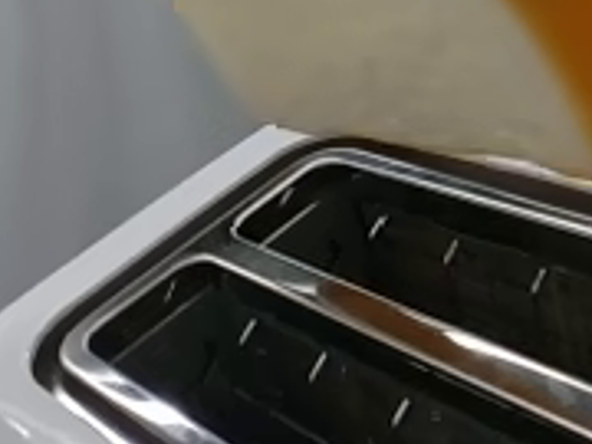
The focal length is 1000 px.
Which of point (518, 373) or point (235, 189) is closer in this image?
point (518, 373)

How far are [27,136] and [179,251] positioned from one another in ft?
2.733

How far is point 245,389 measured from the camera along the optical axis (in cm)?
25.7

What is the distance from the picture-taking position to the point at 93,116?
1.083 meters

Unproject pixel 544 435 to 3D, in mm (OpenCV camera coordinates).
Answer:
(44, 38, 179)

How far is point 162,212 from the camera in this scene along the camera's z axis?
10.43 inches

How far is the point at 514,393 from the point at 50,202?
936 millimetres

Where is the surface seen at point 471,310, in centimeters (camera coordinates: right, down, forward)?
(4.3, 2.2, 24.8)

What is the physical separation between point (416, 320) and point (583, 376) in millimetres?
50

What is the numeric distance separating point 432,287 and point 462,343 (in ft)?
0.197

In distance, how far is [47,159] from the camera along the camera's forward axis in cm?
105.5

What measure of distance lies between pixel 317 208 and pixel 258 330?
0.130 feet

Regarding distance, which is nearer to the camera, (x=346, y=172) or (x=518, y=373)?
(x=518, y=373)

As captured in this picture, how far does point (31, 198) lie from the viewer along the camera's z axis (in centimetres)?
105.1

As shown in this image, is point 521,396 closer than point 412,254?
Yes

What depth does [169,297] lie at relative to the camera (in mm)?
244

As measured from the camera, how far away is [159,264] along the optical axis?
0.811 feet

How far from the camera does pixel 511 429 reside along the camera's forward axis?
0.606 ft

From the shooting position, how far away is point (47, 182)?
1060mm

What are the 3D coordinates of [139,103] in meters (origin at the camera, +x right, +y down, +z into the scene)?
(-0.176, -0.133, 1.116)

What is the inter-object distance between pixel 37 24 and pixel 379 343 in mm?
893
